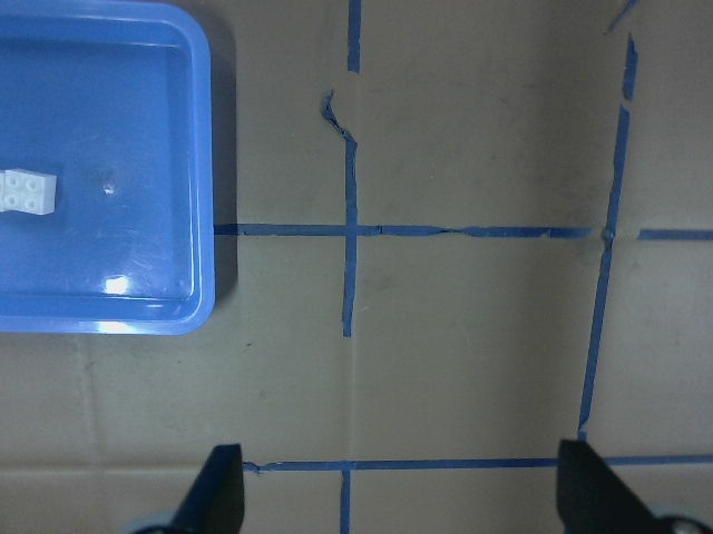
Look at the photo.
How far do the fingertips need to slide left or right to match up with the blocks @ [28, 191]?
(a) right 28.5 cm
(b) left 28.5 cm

(b) left 28.5 cm

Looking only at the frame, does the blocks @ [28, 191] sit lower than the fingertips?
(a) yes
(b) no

(b) no

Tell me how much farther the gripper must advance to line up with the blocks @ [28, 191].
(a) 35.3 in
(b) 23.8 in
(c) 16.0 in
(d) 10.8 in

(d) 10.8 in

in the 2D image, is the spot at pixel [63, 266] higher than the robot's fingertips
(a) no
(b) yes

(b) yes

